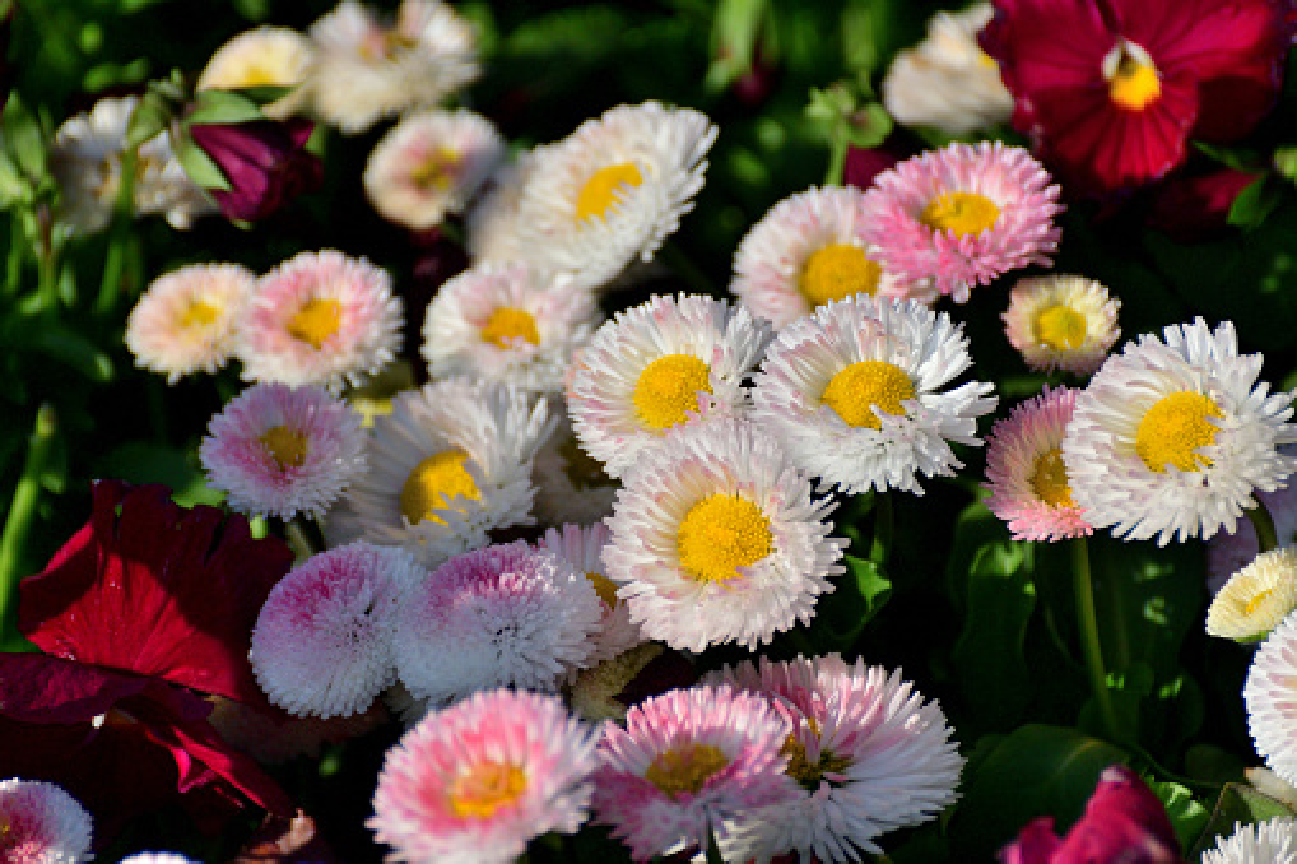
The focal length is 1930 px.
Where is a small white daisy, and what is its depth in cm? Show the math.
Pixel: (719, 539)
Endpoints: (612, 516), (842, 567)
Size in the image = sqrt((842 - 612)^2 + (567 - 516)^2) = 236 px
Physical size ≈ 3.4 cm
Depth = focal length * physical size / size in the image = 1930 * 3.4 / 236 = 27.8 cm
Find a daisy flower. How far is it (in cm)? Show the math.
Pixel: (870, 393)
Endpoints: (755, 386), (995, 403)
Size in the image = sqrt((995 - 755)^2 + (403 - 386)^2) = 241 px
Physical size ≈ 3.5 cm
Depth = focal length * physical size / size in the image = 1930 * 3.5 / 241 = 28.0 cm
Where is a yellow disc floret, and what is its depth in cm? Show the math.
Pixel: (722, 536)
Endpoints: (681, 559), (763, 516)
Size in the image = sqrt((763 - 681)^2 + (559 - 516)^2) = 93 px
Physical size ≈ 1.3 cm
Depth = focal length * physical size / size in the image = 1930 * 1.3 / 93 = 27.0 cm
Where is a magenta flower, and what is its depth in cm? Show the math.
Pixel: (261, 164)
Endpoints: (194, 141), (322, 174)
Size in the image = sqrt((322 - 194)^2 + (174 - 141)^2) = 132 px
Physical size ≈ 2.5 cm
Depth = focal length * physical size / size in the image = 1930 * 2.5 / 132 = 36.6 cm
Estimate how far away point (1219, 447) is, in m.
0.27
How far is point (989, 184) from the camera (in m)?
0.33
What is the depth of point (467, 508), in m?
0.32
